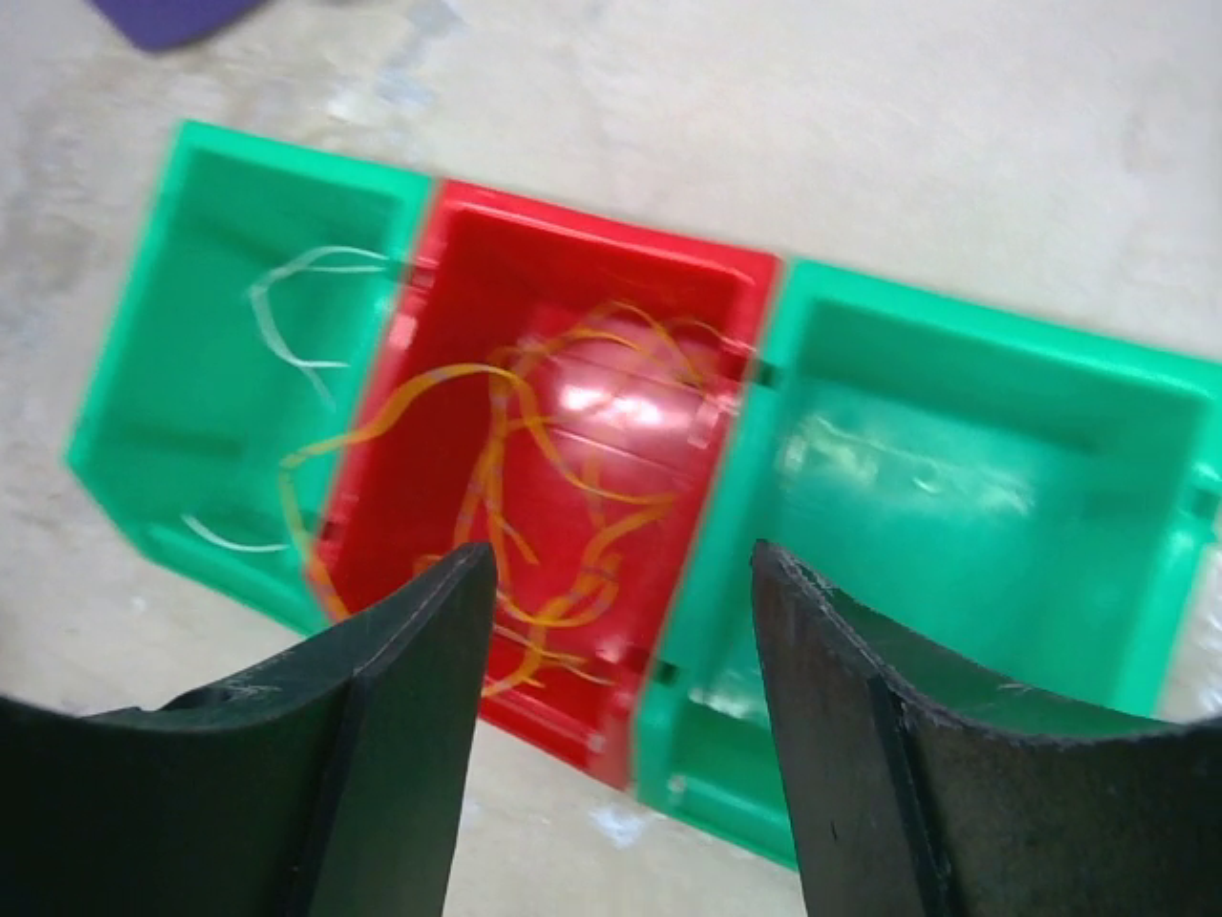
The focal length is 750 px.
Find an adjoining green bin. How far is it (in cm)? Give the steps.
Location: (193, 411)
Edges: (187, 574), (293, 148)
Apparent size = sqrt((293 - 187)**2 + (574 - 148)**2) = 439 px
Real size ~ 17.9 cm
Depth = focal length * real size / apparent size = 750 * 17.9 / 439 = 30.6 cm
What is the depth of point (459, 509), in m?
0.305
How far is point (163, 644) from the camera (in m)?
0.360
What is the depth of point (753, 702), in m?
0.279
